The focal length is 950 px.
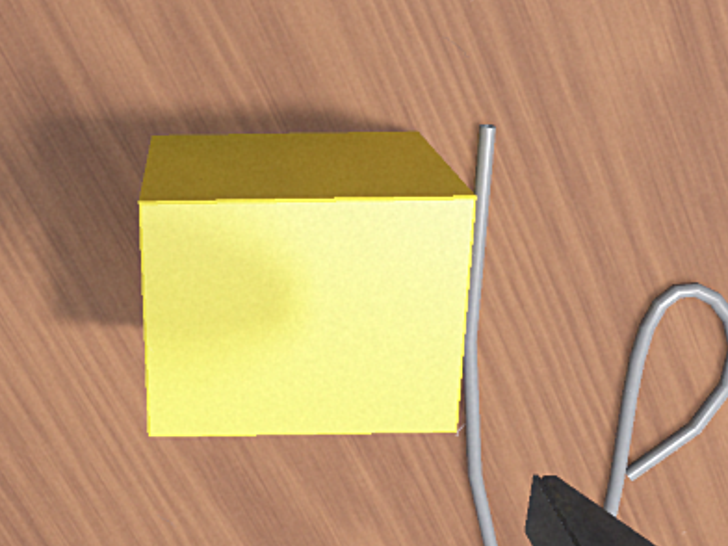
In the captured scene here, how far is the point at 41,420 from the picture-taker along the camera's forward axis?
263 mm

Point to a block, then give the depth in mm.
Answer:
(303, 285), 199 mm

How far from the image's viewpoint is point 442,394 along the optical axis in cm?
21.4

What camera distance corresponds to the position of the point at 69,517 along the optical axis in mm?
277

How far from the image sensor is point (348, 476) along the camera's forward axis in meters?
0.285

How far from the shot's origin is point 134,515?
0.918ft

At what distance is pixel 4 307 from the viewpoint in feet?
0.815
